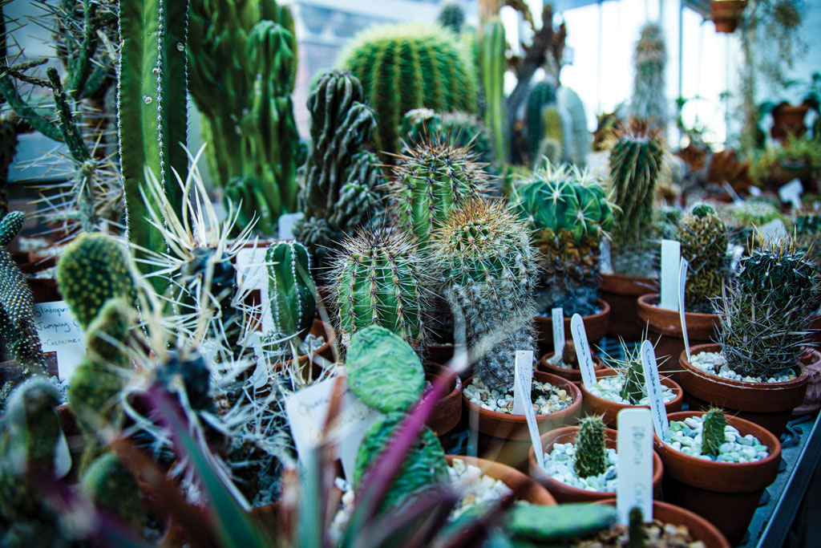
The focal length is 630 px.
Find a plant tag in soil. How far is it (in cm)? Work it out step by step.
Location: (525, 399)
Edges: (518, 350), (539, 466)
Span in the image = √((539 - 518)² + (466 - 350)²) = 118 px
Actual span ≈ 8.6 cm
Depth = focal length · actual span / span in the image = 630 · 8.6 / 118 = 45.9 cm
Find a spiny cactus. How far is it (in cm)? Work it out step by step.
Location: (488, 285)
Edges: (475, 200), (503, 391)
Span in the image = √((503 - 475)² + (391 - 200)²) = 193 px
Actual span ≈ 16.0 cm
Depth = focal length · actual span / span in the image = 630 · 16.0 / 193 = 52.2 cm
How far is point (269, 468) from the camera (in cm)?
41.5
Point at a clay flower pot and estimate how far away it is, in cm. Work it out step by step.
Location: (576, 492)
Edges: (527, 460), (661, 477)
Span in the image = √((661 - 527)² + (477 - 460)²) = 135 px
Actual span ≈ 8.6 cm
Depth = focal length · actual span / span in the image = 630 · 8.6 / 135 = 40.1 cm
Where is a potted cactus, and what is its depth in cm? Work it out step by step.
Location: (568, 245)
Edges: (557, 351), (560, 167)
Span in the image = √((560 - 557)² + (351 - 167)²) = 184 px
Actual span ≈ 19.4 cm
Depth = focal length · actual span / span in the image = 630 · 19.4 / 184 = 66.4 cm
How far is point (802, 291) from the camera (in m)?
0.532
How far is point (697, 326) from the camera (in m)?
0.632
